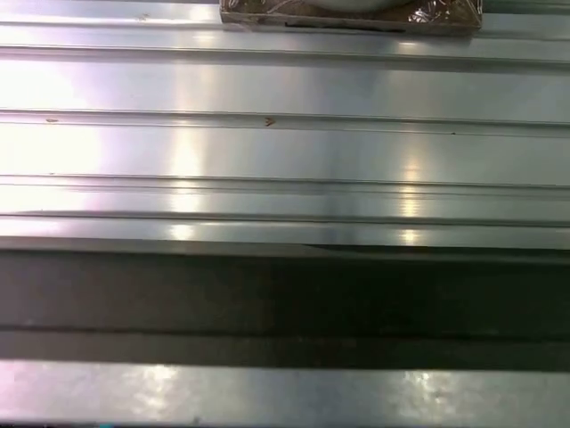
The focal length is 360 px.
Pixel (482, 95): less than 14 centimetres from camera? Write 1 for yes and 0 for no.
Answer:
0
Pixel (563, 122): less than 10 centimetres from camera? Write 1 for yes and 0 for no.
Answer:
0
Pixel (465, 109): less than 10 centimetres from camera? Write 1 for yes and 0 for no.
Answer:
0
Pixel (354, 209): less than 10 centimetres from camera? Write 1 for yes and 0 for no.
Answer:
0
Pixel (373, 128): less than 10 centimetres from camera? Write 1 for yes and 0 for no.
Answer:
0
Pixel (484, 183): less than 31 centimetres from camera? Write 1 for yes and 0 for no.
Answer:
1
